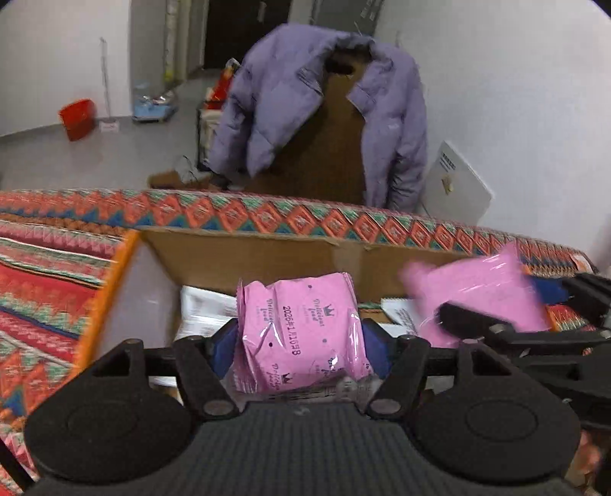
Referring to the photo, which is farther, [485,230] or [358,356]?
[485,230]

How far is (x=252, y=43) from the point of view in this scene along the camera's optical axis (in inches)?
125.58

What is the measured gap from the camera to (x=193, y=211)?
276 millimetres

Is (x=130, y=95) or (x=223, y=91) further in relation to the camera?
(x=130, y=95)

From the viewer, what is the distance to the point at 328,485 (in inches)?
1.44

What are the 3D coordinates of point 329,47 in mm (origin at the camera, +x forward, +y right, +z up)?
(637, 72, 573)

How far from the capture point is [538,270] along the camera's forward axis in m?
0.327

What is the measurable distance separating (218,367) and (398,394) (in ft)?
0.225

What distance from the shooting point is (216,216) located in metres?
0.277

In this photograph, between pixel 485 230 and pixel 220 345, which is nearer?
pixel 220 345

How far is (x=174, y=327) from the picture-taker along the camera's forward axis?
187 millimetres

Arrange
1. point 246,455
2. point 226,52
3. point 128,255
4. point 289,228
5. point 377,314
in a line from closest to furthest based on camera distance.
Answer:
point 246,455
point 128,255
point 377,314
point 289,228
point 226,52

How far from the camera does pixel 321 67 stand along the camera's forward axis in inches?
26.98

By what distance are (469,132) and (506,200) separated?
13.99 inches

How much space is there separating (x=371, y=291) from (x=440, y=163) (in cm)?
112.8

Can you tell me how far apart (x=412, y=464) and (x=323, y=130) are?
884mm

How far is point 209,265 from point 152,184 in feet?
3.518

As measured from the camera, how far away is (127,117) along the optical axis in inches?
75.07

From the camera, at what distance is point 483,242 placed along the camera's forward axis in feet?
1.107

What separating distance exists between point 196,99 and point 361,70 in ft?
7.839

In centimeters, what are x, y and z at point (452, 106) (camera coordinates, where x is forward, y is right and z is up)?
(101.9, 66.1, 65.7)

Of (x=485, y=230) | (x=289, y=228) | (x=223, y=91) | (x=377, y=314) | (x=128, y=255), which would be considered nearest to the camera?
(x=128, y=255)

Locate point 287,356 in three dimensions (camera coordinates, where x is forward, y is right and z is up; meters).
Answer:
(0.129, -0.008, -0.048)
